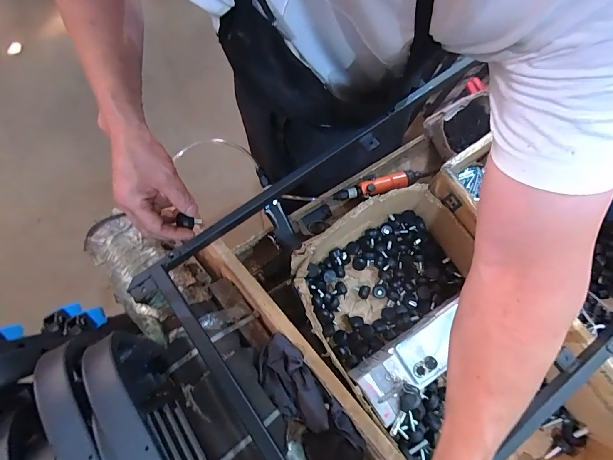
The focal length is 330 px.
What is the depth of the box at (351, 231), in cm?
63.9
